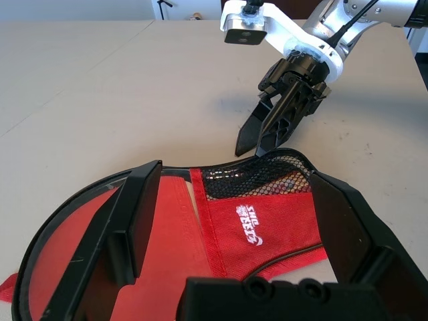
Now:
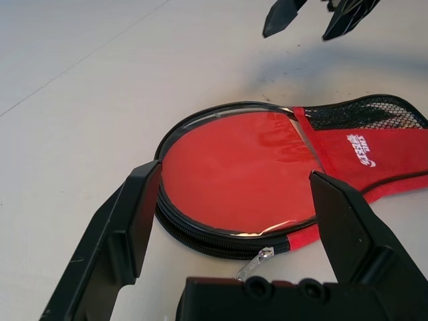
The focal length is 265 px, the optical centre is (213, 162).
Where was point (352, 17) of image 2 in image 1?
moved
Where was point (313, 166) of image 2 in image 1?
[198, 247]
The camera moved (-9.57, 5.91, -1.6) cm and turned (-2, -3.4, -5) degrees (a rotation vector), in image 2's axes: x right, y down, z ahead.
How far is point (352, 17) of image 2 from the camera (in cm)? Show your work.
Match in image 1: it moved, so can't triangulate
Estimated depth ≈ 25.2 cm
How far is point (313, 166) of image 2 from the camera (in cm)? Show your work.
Match in image 1: (198, 247)
Lens distortion: small
With the camera's turn undone = (198, 247) rotated by (2, 3.4, 5) degrees = (207, 236)
Parallax in x = 207 - 313 = -106 px
Pixels from centre = 207 - 213 = -6 px
Depth = (focal length * move right - pixels from centre * move ahead) / parallax = (265 * (-9.57) - (-6) * (-1.6)) / (-106) = (-2536.05 - 9.6) / (-106) = -2545.65 / (-106) = 24.0 cm
